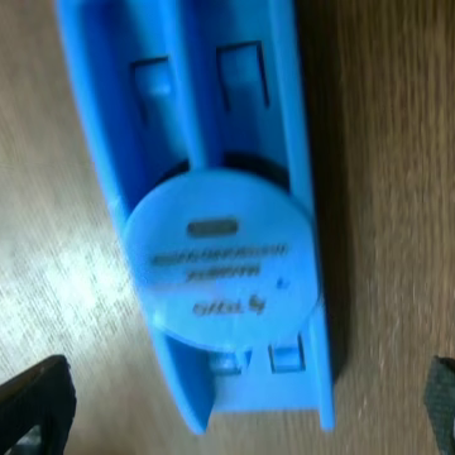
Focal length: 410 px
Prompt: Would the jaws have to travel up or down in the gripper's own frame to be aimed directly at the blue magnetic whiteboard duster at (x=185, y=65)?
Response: up

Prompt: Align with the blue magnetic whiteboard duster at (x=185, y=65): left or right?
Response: left

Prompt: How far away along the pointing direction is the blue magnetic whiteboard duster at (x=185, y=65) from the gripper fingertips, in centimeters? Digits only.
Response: 2.6

